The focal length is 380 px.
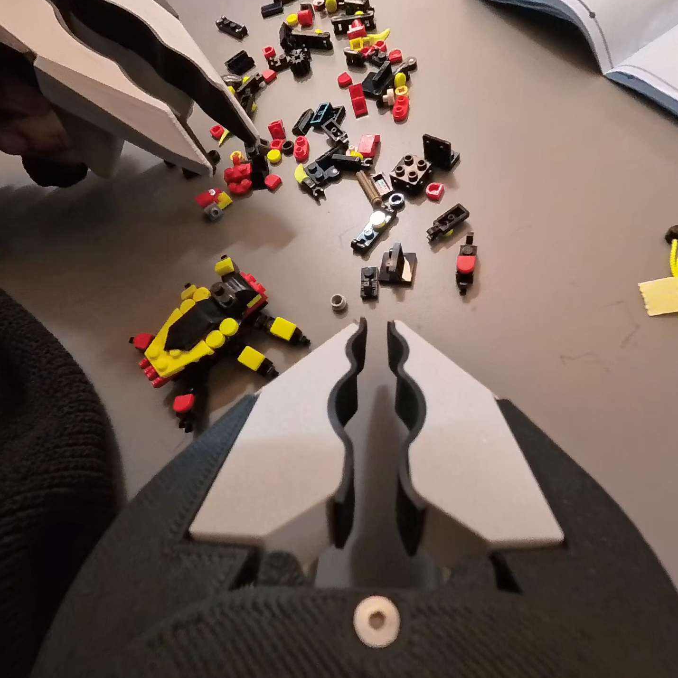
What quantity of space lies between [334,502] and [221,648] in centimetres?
2.7

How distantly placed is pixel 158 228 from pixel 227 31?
17.1 cm

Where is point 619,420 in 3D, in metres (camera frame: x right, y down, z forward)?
(0.107, 0.031, 0.132)

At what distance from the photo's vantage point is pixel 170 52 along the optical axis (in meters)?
0.187

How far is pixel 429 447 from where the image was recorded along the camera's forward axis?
0.078 metres

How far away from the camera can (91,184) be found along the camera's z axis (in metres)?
0.278

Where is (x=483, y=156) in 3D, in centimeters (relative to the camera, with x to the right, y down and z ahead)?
(7.7, -9.4, 19.7)

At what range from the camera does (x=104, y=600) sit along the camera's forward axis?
58mm

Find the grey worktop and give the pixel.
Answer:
[540, 419]

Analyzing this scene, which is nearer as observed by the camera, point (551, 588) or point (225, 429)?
point (551, 588)

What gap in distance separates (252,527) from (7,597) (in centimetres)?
13.4

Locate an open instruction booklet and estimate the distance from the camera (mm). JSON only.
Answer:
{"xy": [663, 0], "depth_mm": 190}

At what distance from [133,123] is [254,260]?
74mm

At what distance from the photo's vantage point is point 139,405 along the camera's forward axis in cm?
19.8

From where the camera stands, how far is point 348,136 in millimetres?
224

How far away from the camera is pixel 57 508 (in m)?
0.159

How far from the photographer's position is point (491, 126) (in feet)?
0.668
